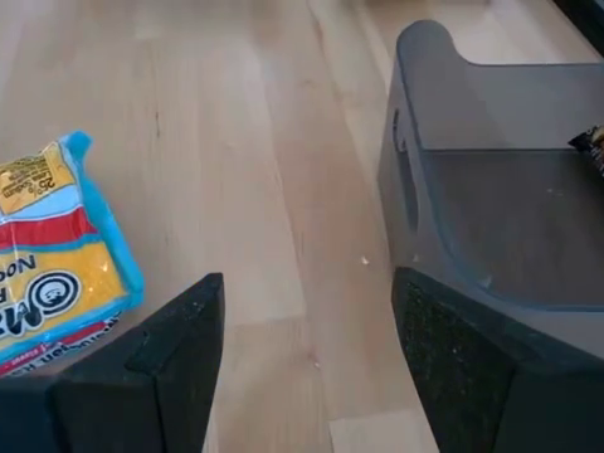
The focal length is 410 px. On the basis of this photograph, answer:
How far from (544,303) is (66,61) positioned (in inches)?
13.76

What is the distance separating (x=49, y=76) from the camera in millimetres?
286

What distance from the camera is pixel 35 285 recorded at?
17.5 cm

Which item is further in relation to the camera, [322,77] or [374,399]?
[322,77]

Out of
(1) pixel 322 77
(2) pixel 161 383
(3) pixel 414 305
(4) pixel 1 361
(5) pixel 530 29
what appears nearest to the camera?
(2) pixel 161 383

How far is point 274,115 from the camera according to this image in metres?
0.273

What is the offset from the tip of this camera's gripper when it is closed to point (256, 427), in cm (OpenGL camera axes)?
(-2.0, -6.8, -6.5)

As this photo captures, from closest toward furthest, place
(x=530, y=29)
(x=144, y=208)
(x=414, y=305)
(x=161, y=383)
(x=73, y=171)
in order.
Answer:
1. (x=161, y=383)
2. (x=414, y=305)
3. (x=73, y=171)
4. (x=144, y=208)
5. (x=530, y=29)

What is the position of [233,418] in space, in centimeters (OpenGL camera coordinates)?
(-3.0, -8.3, -17.6)

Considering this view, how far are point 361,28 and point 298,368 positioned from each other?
0.264 m

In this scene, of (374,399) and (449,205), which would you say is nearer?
(374,399)

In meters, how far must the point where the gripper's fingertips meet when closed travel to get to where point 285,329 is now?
0.094

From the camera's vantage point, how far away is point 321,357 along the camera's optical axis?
0.192 metres

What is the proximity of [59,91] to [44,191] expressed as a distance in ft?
0.401

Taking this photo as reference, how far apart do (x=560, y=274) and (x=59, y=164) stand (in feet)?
0.863

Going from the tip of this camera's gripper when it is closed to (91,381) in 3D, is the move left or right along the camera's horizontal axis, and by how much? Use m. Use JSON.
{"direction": "left", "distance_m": 0.021}

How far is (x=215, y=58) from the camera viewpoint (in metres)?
0.303

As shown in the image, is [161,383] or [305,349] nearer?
[161,383]

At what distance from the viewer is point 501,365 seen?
2.64 inches

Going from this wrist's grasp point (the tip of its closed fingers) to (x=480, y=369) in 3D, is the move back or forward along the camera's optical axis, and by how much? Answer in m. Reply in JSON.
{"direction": "back", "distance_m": 0.037}

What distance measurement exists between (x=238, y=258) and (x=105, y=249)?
6.6 cm

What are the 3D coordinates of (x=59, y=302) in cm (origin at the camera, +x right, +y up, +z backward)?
(-10.7, -3.4, -17.2)

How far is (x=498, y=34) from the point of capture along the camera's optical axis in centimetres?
32.5

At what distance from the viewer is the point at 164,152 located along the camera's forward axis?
0.252 metres

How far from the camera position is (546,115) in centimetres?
24.0

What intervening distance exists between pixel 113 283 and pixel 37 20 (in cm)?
28.1

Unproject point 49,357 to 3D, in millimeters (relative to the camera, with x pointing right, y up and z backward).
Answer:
(-113, -59, -174)
